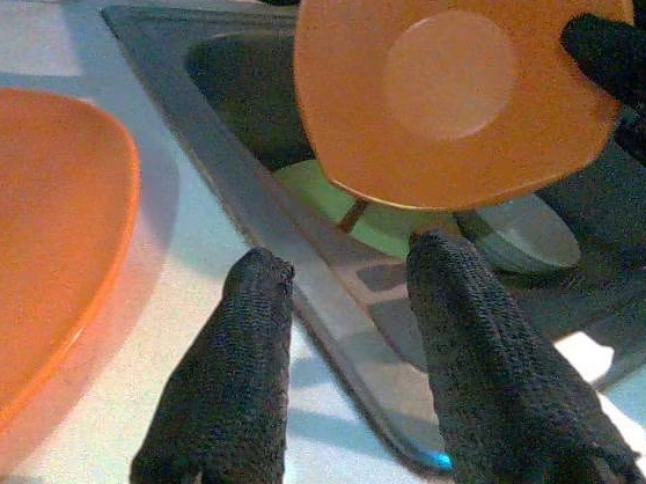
Say the depth of the spot at (380, 4).
Looks like 25.2 cm.
what is distance of the spot at (130, 299) to the camera
The spot at (130, 299) sits about 15.7 cm away.
How far off is the spot at (41, 182) from whoever took this picture?
17.8 cm, roughly.
Tell me if the spot at (534, 100) is nearer to the camera than 40 cm. True or false?
True
